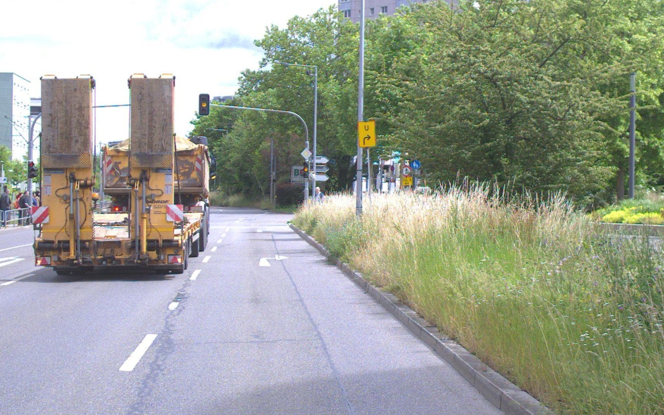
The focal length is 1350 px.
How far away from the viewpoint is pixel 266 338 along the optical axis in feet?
46.0

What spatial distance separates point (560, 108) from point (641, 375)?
80.8 feet

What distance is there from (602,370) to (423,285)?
24.2ft

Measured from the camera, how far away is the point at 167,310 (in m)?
17.3

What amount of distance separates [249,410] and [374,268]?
40.4 feet

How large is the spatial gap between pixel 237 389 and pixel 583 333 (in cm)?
274

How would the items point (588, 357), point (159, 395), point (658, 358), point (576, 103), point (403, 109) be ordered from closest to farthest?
point (658, 358)
point (588, 357)
point (159, 395)
point (576, 103)
point (403, 109)

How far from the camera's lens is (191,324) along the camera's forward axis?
15690 millimetres

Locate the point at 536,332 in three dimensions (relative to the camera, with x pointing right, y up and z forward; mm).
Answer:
(1529, -929, 10126)

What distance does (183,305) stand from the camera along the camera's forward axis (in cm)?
1807

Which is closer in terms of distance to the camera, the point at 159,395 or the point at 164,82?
the point at 159,395

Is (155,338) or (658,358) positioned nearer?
(658,358)

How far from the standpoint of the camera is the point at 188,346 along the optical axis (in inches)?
526

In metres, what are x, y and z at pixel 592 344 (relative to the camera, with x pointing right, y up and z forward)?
(1.64, -0.85, 8.48)

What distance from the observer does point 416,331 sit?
14.5 m

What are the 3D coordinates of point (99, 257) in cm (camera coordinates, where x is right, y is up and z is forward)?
(-393, -84, 2271)

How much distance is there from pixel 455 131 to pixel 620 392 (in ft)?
82.4

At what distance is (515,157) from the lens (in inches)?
1293

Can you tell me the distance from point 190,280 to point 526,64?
38.8 ft

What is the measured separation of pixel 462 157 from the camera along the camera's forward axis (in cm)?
3259

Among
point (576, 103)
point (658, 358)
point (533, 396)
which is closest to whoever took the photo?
point (658, 358)

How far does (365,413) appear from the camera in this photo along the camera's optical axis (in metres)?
9.40

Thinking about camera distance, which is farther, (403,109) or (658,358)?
(403,109)
